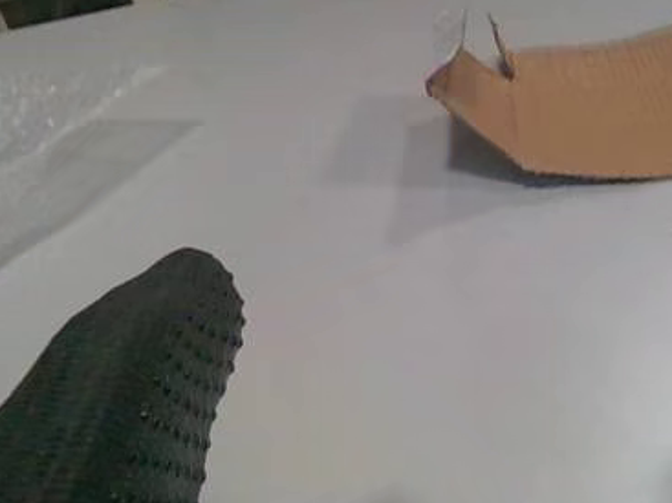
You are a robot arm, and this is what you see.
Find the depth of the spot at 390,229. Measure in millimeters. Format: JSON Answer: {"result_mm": 287}
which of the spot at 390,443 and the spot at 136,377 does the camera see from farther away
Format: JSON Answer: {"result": "spot at 390,443"}
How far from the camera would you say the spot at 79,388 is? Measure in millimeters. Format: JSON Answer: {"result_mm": 69}
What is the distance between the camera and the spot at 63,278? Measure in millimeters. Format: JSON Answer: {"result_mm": 303}
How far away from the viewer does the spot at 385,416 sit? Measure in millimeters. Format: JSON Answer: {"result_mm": 207}
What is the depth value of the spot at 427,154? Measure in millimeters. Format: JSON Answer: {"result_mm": 330}
